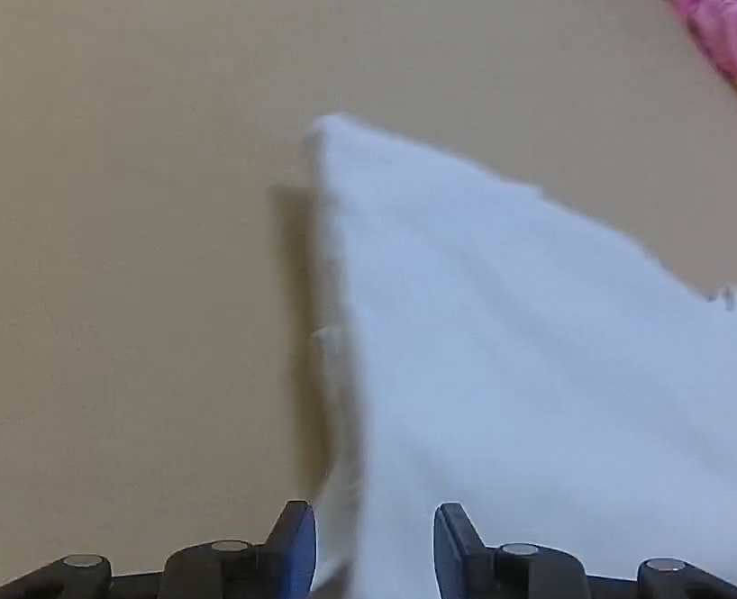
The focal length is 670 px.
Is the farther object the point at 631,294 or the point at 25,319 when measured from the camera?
the point at 631,294

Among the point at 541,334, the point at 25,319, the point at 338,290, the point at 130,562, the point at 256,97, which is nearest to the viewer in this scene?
the point at 130,562

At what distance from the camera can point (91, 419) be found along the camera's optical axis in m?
0.209

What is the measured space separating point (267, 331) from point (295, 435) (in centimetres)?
4.5

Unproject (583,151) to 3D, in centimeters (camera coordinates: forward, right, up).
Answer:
(52.5, 17.6, 12.4)

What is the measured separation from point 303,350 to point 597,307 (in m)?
0.169

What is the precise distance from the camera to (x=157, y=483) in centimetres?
20.6

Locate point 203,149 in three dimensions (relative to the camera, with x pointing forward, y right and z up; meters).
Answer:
(0.313, -0.080, 0.073)

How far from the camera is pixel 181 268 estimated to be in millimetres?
264

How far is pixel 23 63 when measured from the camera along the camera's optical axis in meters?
0.294

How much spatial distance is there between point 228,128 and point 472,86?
236 millimetres

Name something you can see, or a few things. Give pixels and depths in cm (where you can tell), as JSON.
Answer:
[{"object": "cloth", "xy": [580, 404]}, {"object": "tan board", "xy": [39, 160], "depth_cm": 26.3}]

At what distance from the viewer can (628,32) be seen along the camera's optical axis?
90.9cm

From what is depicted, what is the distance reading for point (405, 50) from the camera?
0.482 m

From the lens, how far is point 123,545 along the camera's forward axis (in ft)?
0.618

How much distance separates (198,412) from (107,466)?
40mm

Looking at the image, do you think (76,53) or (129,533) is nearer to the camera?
(129,533)

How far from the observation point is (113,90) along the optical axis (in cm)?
31.0
